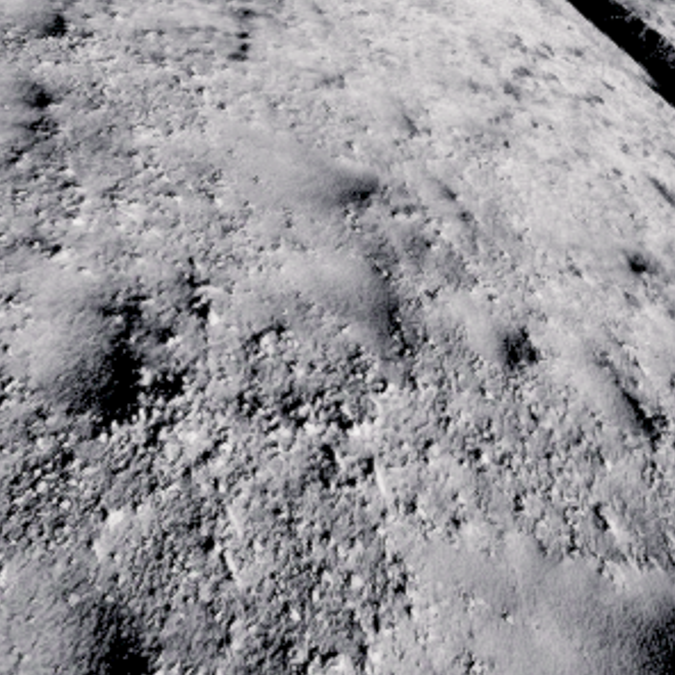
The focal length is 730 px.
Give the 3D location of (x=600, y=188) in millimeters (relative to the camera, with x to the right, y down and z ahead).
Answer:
(3714, -2211, 10838)

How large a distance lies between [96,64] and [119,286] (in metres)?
2.87

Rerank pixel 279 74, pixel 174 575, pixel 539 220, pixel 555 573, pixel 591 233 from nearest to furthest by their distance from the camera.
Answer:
pixel 174 575 → pixel 555 573 → pixel 279 74 → pixel 539 220 → pixel 591 233

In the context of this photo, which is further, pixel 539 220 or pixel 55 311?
pixel 539 220

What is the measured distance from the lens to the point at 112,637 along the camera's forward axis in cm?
275

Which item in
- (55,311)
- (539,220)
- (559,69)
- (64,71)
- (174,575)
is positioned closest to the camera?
(174,575)

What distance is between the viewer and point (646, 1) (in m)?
33.6

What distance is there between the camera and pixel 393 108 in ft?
27.9

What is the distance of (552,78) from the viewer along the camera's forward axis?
1602 cm

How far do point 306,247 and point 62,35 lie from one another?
3016 millimetres

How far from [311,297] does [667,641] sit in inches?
107

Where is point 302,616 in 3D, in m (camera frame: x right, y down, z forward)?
(-0.17, 1.15, 3.22)

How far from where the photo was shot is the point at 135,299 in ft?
13.4

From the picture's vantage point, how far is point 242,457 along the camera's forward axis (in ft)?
12.1

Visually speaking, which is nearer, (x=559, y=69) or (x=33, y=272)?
(x=33, y=272)

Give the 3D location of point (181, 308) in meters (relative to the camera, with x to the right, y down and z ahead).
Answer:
(-0.93, -0.18, 4.24)

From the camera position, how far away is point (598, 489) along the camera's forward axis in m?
5.00

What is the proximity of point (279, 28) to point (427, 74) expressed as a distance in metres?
2.72

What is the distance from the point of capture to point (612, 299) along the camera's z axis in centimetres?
762

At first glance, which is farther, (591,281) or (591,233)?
(591,233)

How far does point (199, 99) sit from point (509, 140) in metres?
5.28

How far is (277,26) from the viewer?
340 inches

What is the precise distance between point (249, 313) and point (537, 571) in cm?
211
